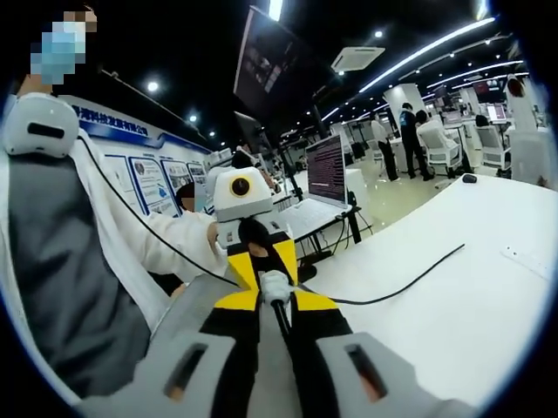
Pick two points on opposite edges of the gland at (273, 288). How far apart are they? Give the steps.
Real size ≈ 2.2 cm
Edges: (261, 288), (293, 288)
Size in pixels = 293 − 261 = 32 px
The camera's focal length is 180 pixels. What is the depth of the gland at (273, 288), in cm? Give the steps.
Distance from the camera = focal length × real size / size in pixels = 180 × 2.2 / 32 = 12.4 cm
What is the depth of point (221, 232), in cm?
21.0
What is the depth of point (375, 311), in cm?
32.3
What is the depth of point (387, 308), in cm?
31.2
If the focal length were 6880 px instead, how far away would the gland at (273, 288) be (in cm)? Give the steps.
Distance from the camera = focal length × real size / size in pixels = 6880 × 2.2 / 32 = 473.0 cm
